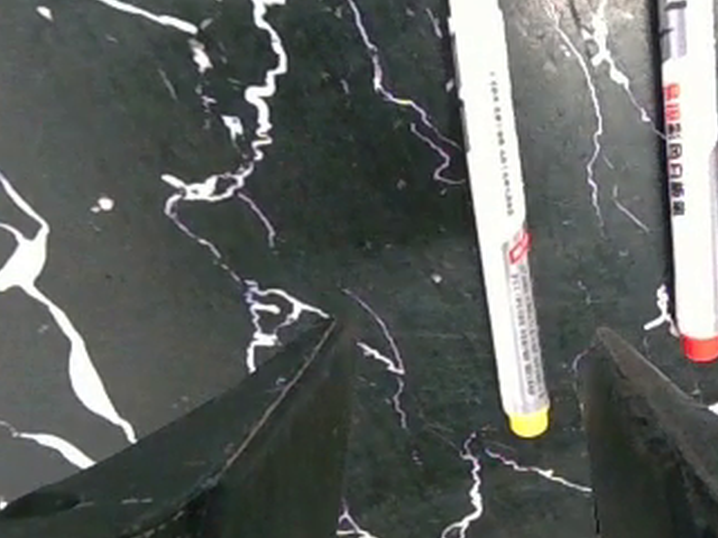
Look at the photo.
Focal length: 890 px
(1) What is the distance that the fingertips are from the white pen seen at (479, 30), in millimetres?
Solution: 55 mm
